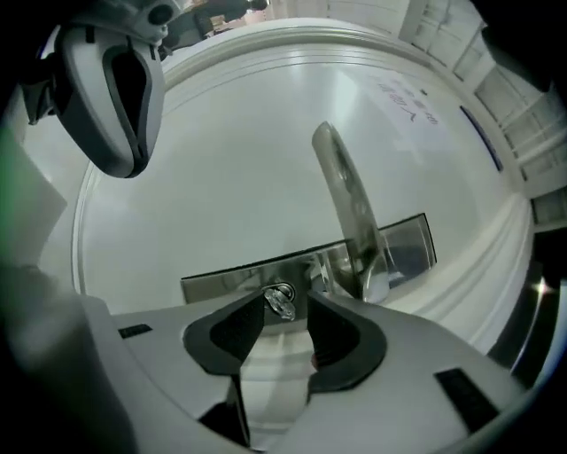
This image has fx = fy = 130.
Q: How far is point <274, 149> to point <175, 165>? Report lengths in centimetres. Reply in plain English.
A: The real-world distance between point <274, 149> and point <175, 165> is approximately 17.6 centimeters.
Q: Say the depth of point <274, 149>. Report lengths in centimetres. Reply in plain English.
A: In this image, the depth of point <274, 149> is roughly 16.6 centimeters.
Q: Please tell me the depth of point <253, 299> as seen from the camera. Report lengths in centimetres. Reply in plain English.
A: In camera coordinates, point <253, 299> has a depth of 9.5 centimeters.
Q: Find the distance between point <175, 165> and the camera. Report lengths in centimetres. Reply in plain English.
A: Along the camera's viewing axis, point <175, 165> is 18.3 centimeters out.
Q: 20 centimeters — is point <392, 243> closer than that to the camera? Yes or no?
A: Yes.
